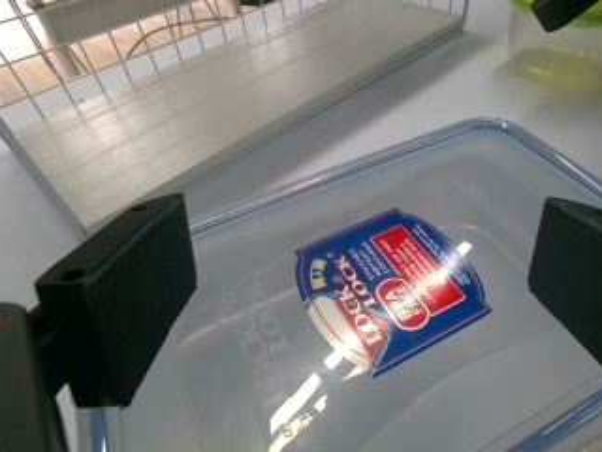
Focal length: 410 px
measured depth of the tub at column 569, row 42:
29.3cm
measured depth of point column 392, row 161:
28.0cm
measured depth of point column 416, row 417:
16.5cm
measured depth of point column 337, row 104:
33.6cm
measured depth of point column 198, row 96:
33.9cm
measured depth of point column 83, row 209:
25.7cm
